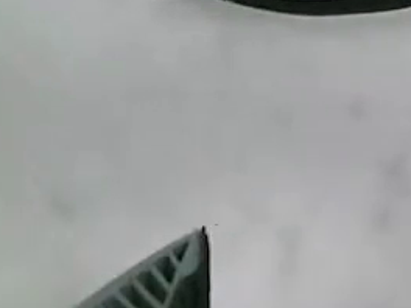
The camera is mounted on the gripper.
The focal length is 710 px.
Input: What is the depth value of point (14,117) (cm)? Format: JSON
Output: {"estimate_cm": 16.1}
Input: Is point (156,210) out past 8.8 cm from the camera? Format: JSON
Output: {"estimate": true}
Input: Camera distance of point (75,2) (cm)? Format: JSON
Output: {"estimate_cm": 15.6}
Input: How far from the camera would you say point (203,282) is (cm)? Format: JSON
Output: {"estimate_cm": 12.1}
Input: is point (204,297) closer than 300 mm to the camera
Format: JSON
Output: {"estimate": true}
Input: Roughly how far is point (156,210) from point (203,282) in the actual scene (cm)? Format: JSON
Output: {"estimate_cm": 4.0}
